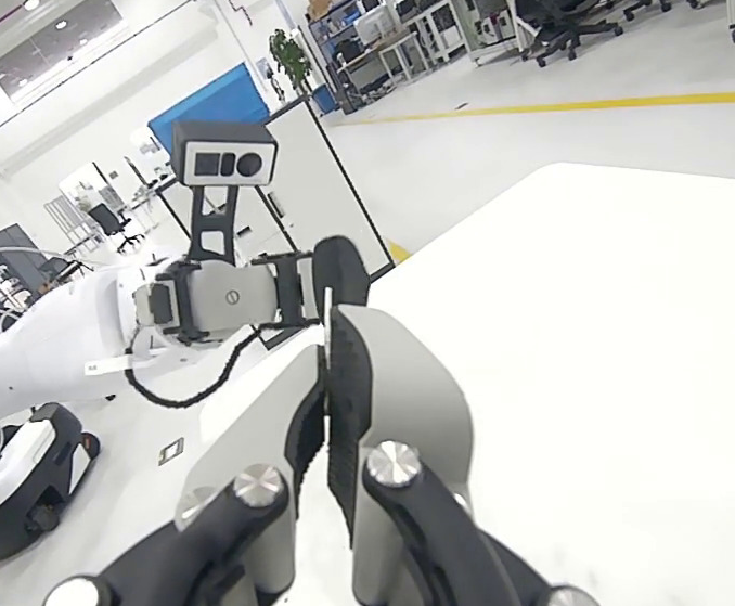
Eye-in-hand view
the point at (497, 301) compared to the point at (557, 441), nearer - The point at (557, 441)
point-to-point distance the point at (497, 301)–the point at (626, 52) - 377.7 cm
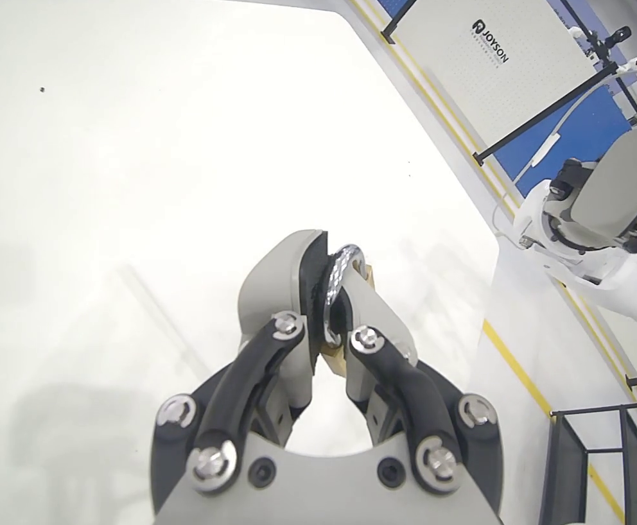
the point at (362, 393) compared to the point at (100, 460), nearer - The point at (362, 393)
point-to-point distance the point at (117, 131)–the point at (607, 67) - 330.3 cm
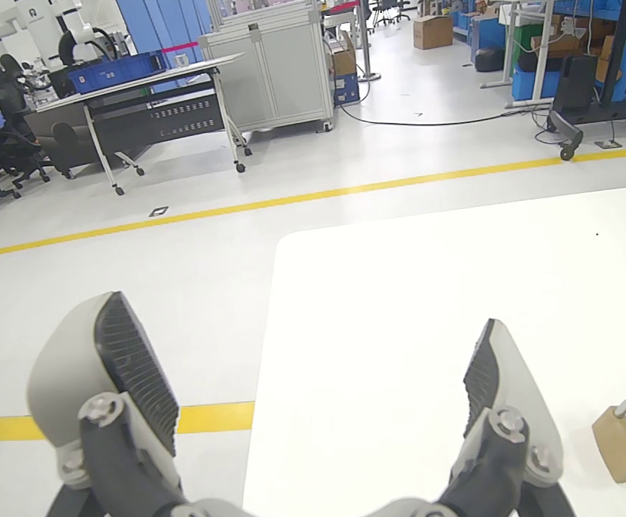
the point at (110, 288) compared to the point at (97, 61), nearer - The point at (110, 288)
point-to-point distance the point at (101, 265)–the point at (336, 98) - 275.6 cm
